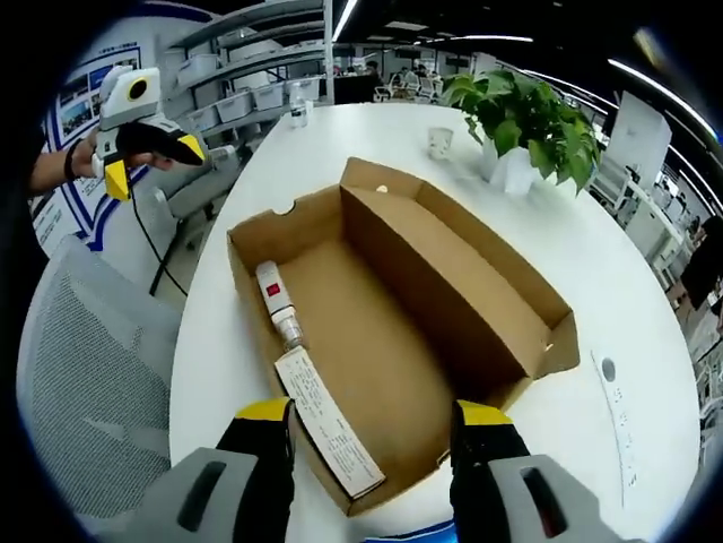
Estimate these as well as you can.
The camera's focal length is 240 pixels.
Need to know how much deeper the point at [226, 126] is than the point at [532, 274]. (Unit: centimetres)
Depth difference is 105.8 cm.
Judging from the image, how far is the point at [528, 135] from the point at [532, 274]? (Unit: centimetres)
It comes to 29.7 cm.
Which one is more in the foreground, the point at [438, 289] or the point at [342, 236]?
The point at [438, 289] is closer to the camera.
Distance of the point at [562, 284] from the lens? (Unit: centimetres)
About 30.5 cm from the camera.
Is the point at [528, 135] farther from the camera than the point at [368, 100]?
no
